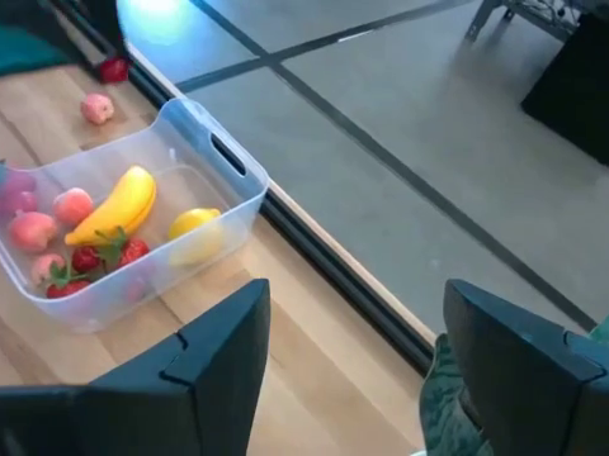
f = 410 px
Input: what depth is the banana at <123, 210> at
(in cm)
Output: approximately 35.7 cm
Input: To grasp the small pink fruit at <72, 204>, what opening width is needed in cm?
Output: approximately 3.1 cm
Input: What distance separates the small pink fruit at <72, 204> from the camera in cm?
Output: approximately 35.1 cm
